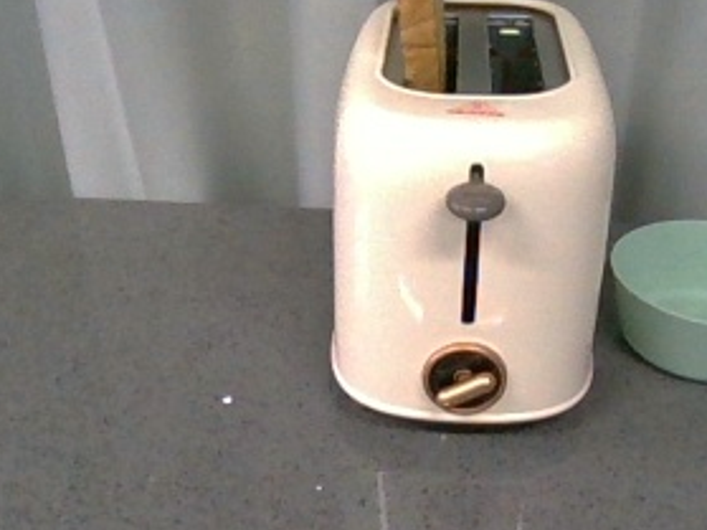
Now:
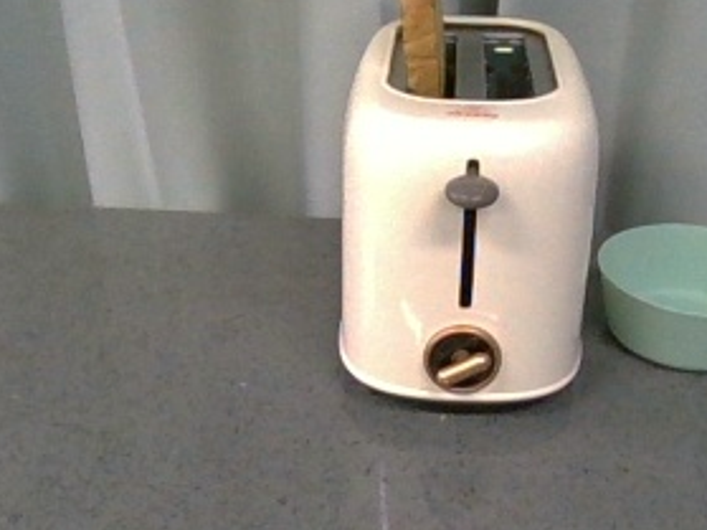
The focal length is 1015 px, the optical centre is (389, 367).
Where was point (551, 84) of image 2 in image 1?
[561, 75]
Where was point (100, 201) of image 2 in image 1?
[78, 190]
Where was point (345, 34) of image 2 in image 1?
[338, 12]
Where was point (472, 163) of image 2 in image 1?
[476, 168]
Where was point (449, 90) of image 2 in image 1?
[450, 78]
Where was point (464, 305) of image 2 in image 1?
[467, 321]
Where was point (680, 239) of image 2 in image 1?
[698, 236]
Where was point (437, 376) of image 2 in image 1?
[437, 396]
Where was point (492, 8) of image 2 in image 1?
out of view
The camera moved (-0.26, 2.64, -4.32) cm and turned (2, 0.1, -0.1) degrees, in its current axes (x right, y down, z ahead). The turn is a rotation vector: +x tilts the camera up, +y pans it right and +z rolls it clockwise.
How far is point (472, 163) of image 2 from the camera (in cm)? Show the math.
In image 1: (476, 168)
Lens distortion: small
Without the rotation = (476, 168) rotated by (-2, -0.1, 0.1) degrees = (474, 205)
Disparity in y = 205 - 163 = 42 px
Pixels from centre = 205 - 367 = -162 px
Depth = (focal length * move down - pixels from centre * move ahead) / disparity = (1015 * 2.64 - (-162) * (-4.32)) / 42 = (2679.6 - 699.84) / 42 = 1979.76 / 42 = 47.1 cm
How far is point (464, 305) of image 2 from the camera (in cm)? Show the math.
In image 1: (467, 321)
Lens distortion: small
Without the rotation = (467, 321) rotated by (-2, -0.1, 0.1) degrees = (465, 357)
Disparity in y = 357 - 305 = 52 px
Pixels from centre = 357 - 367 = -10 px
Depth = (focal length * move down - pixels from centre * move ahead) / disparity = (1015 * 2.64 - (-10) * (-4.32)) / 52 = (2679.6 - 43.2) / 52 = 2636.4 / 52 = 50.7 cm
